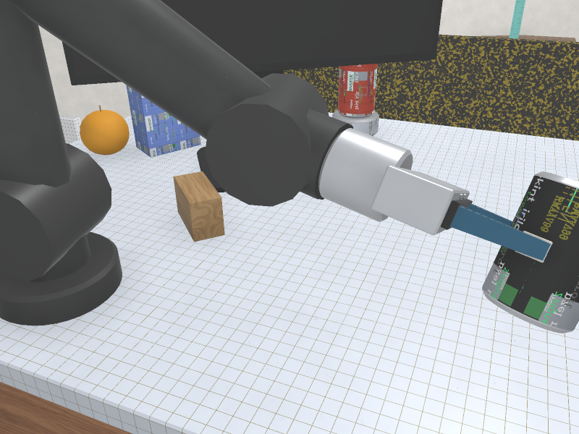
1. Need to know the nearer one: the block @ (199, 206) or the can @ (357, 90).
block
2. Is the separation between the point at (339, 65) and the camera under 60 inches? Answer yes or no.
yes
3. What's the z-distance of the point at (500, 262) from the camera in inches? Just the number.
16.4
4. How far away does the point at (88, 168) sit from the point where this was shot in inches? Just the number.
20.6
